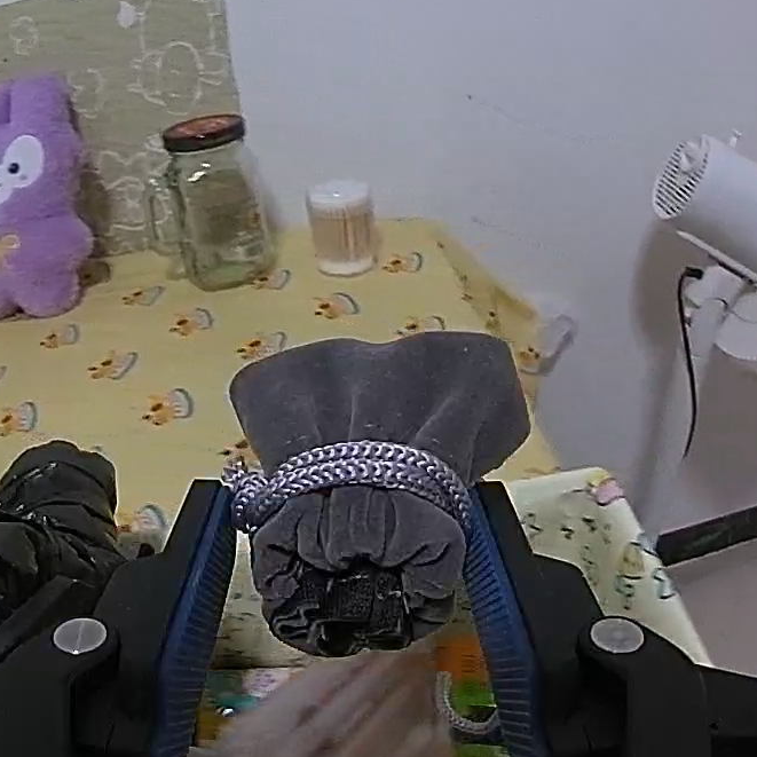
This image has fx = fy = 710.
Would 'it's to the left of the jar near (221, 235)' be a correct hint for locating the grey velvet drawstring pouch in this photo? no
If the picture were rotated 270 degrees clockwise, would the jar appear below or above the grey velvet drawstring pouch? below
Would a line sliding down from the top of the photo reach the grey velvet drawstring pouch before the jar? no
